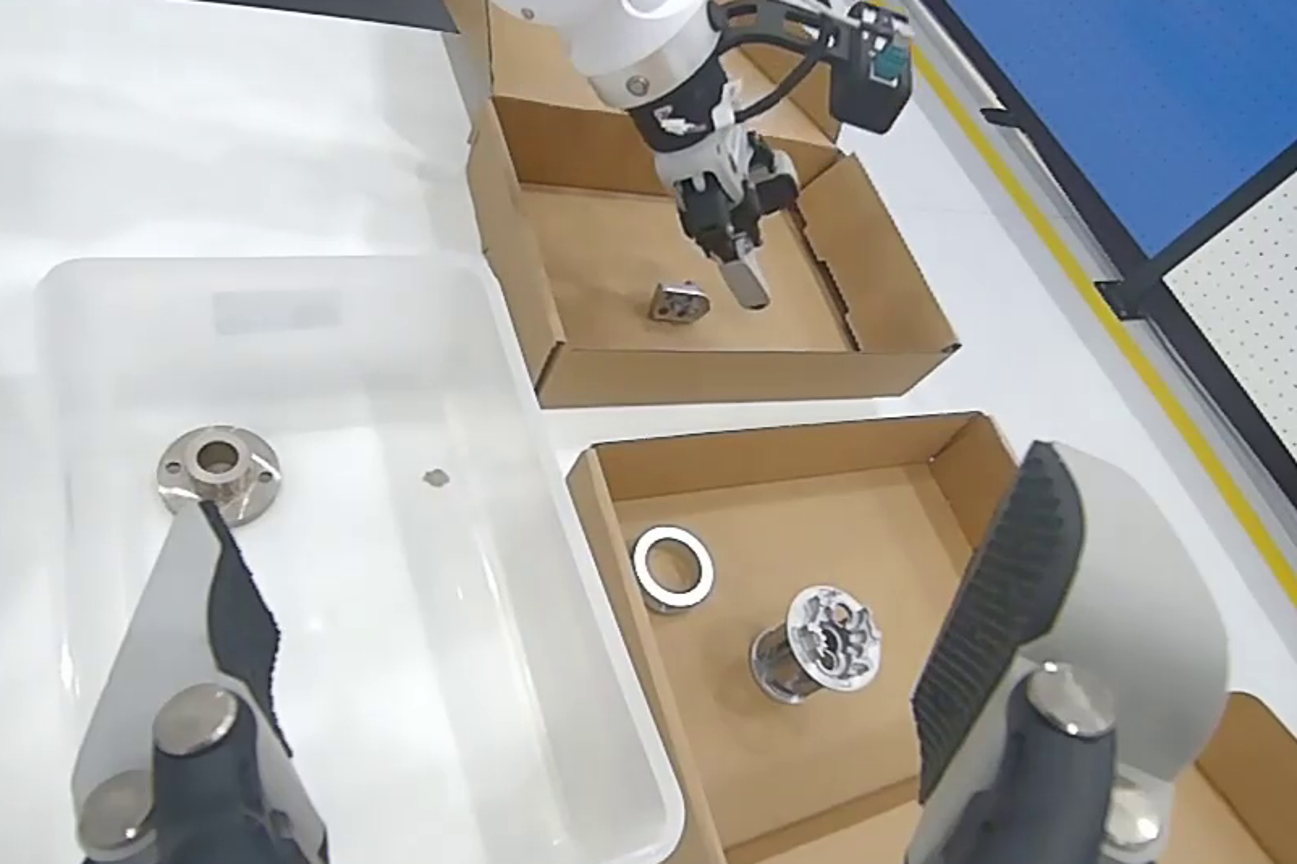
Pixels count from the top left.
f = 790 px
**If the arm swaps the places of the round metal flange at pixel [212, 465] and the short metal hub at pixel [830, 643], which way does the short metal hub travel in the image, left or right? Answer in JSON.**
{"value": "left"}

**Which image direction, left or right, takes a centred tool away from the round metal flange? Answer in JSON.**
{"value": "right"}

